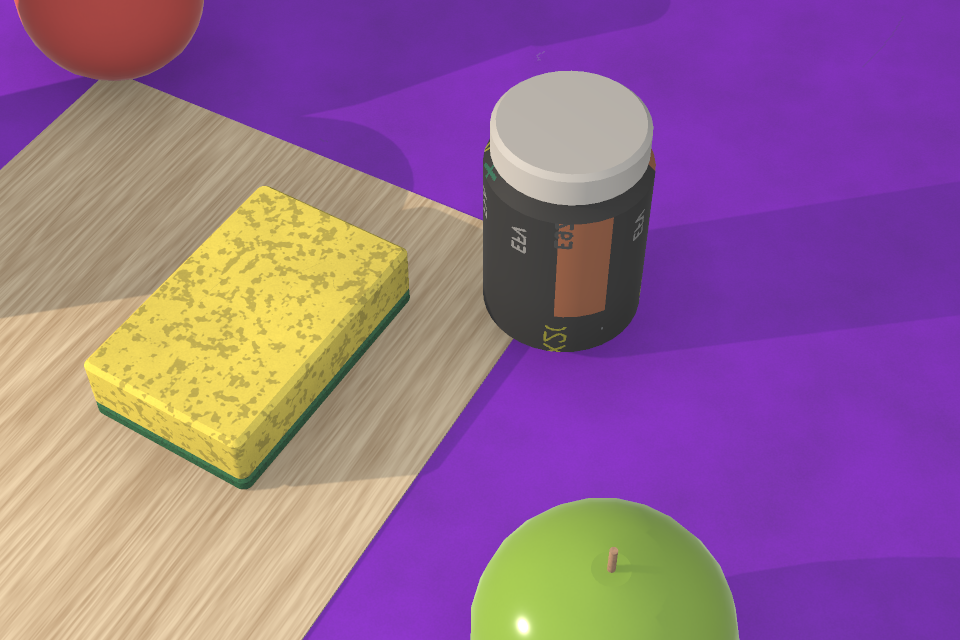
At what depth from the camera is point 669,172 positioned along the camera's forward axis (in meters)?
0.634

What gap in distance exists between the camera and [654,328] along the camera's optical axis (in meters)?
0.577

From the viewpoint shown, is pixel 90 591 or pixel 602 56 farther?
pixel 602 56

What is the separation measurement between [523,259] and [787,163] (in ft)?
0.554

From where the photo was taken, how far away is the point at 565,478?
1.744 feet

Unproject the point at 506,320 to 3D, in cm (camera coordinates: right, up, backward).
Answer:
(1.0, 0.0, -56.1)

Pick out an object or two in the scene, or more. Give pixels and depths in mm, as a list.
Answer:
- jar (566, 209): 506 mm

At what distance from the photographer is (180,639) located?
1.606 ft

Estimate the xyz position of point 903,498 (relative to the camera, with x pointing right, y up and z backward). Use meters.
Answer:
(0.153, -0.065, -0.526)

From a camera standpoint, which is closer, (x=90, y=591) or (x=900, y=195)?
(x=90, y=591)

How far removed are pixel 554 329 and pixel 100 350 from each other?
0.168 m

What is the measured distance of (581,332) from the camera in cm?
55.3

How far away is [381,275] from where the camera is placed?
555 millimetres

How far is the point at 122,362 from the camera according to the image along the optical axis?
528mm

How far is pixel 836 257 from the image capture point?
60.1 centimetres

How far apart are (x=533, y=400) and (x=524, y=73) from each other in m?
0.189

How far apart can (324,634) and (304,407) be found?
0.089 m
